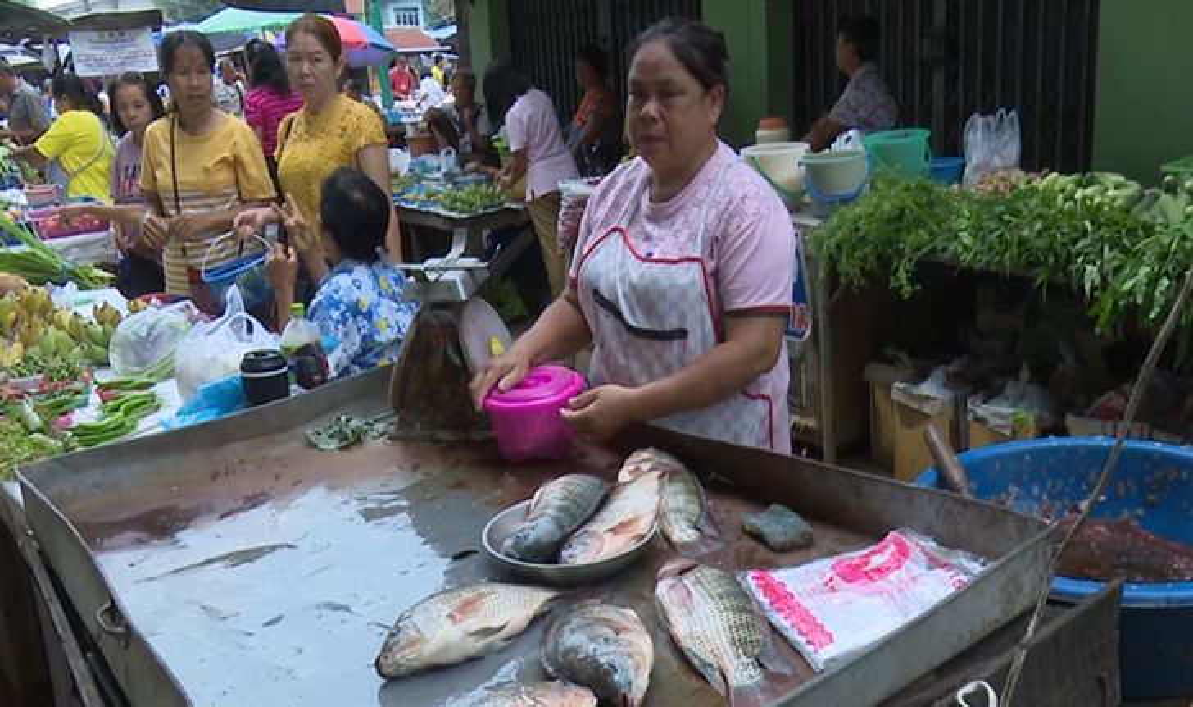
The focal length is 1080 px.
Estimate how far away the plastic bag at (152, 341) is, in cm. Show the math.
Endpoints: (113, 374), (197, 313)
Physical size: about 35.1 cm
Apparent size = sqrt((197 - 113)^2 + (374 - 313)^2) = 104 px
Depth = focal length * physical size / apparent size = 1080 * 35.1 / 104 = 364.5 cm
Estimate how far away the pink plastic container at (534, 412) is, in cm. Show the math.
Endpoints: (491, 392), (582, 391)
Physical size: about 19.6 cm
Apparent size = sqrt((582 - 491)^2 + (392 - 391)^2) = 91 px
Depth = focal length * physical size / apparent size = 1080 * 19.6 / 91 = 232.6 cm
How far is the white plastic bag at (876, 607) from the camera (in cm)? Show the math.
Endpoints: (794, 647), (972, 554)
Physical size: about 30.4 cm
Apparent size = sqrt((972 - 794)^2 + (647 - 554)^2) = 201 px
Depth = focal length * physical size / apparent size = 1080 * 30.4 / 201 = 163.3 cm
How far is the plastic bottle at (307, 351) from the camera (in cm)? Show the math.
Endpoints: (290, 305), (316, 386)
Physical size: about 24.9 cm
Apparent size = sqrt((316 - 290)^2 + (386 - 305)^2) = 85 px
Depth = focal length * physical size / apparent size = 1080 * 24.9 / 85 = 316.4 cm
